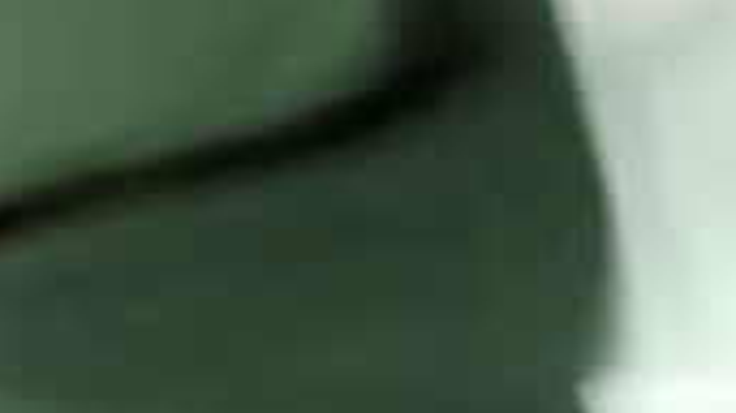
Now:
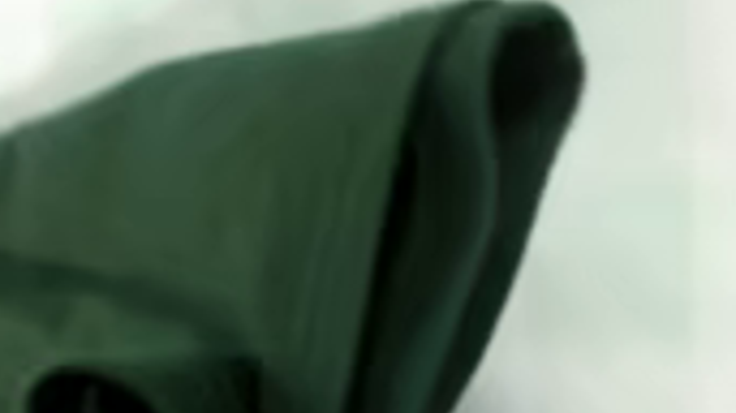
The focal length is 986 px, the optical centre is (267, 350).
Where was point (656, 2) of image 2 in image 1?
out of view
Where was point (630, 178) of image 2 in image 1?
out of view
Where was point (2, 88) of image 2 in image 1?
out of view
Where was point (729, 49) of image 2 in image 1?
out of view
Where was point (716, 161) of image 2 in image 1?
out of view
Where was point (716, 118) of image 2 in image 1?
out of view
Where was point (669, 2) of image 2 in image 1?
out of view
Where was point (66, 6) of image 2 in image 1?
out of view
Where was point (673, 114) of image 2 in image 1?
out of view
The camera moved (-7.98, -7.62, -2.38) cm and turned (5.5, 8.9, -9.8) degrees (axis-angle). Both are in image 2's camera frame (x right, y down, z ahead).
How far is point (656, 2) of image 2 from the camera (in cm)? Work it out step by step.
Same point in image 1: out of view, so can't triangulate
Estimated depth ≈ 20.4 cm
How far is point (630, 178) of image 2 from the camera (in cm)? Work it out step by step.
Same point in image 1: out of view, so can't triangulate
Estimated depth ≈ 21.7 cm
